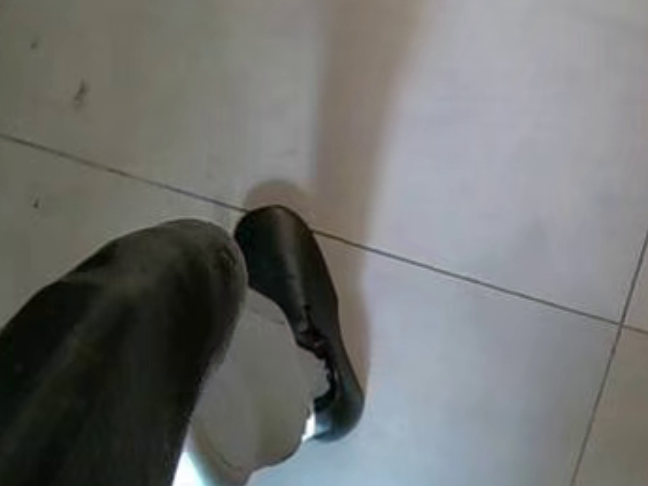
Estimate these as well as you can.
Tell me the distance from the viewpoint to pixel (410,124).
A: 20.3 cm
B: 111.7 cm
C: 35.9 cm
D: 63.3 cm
D: 63.3 cm
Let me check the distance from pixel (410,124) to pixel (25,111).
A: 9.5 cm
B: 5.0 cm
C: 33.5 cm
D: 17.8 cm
C: 33.5 cm
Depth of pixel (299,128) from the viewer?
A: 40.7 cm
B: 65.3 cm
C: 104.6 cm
B: 65.3 cm
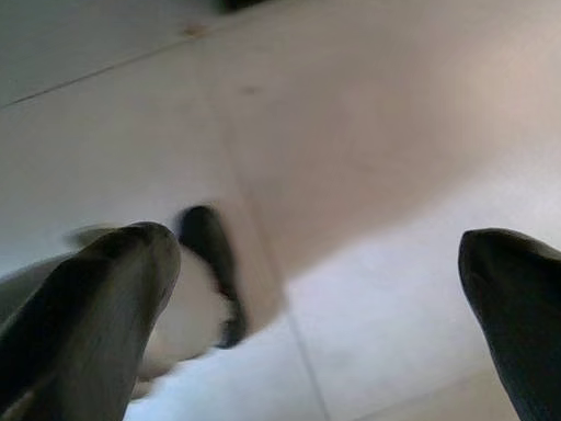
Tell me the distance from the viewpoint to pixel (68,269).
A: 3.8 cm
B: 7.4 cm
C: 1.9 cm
B: 7.4 cm
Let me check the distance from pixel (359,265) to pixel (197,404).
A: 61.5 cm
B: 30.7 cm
B: 30.7 cm
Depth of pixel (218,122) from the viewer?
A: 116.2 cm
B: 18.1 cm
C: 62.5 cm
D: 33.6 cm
C: 62.5 cm
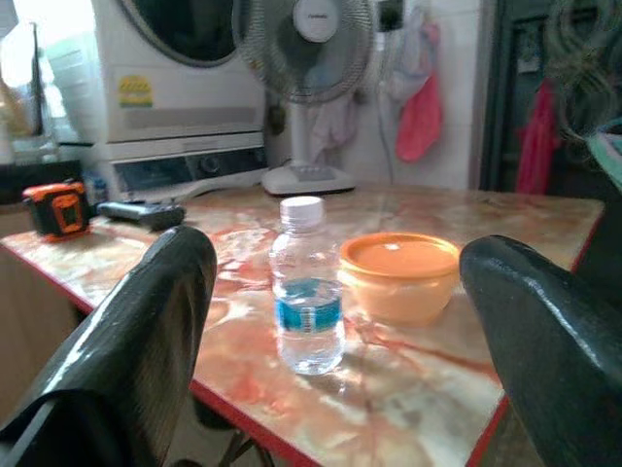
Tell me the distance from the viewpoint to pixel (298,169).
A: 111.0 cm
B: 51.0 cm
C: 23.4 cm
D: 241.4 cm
A: 111.0 cm
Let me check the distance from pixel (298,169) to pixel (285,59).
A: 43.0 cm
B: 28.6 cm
B: 28.6 cm
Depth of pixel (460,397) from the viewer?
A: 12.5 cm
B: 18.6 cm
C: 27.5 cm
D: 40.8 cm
C: 27.5 cm
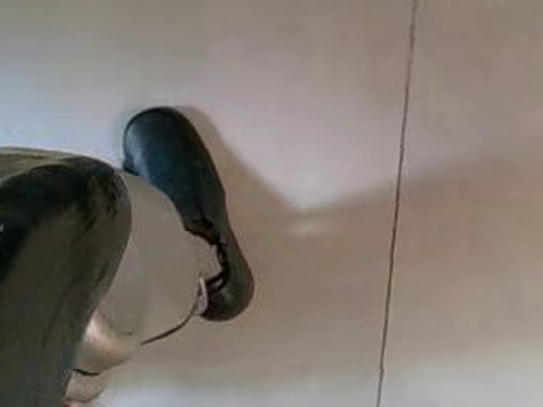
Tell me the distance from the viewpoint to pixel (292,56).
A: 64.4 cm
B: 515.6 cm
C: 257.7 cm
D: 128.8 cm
A: 64.4 cm
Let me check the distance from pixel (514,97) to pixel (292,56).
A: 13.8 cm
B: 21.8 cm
B: 21.8 cm
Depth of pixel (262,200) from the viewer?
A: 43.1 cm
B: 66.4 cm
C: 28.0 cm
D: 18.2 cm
B: 66.4 cm
